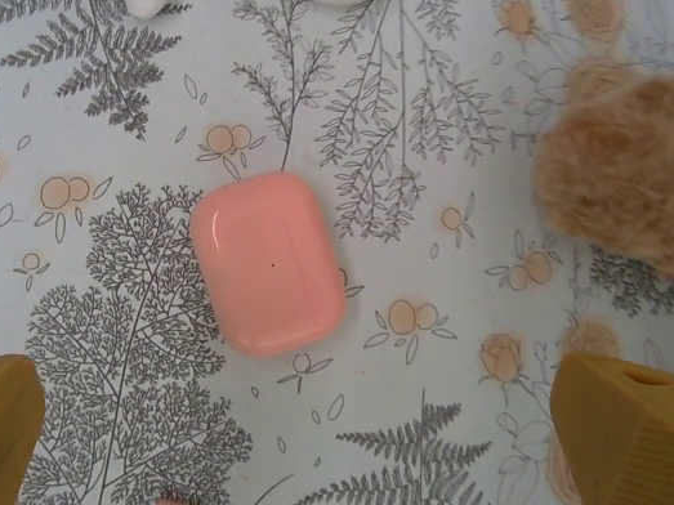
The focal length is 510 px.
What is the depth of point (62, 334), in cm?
17.2
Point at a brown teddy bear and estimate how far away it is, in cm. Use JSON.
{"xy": [620, 164], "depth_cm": 14.8}
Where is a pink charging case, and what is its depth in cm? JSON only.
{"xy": [268, 260], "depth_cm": 16.5}
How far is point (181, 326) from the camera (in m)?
0.179
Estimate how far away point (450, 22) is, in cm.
20.6
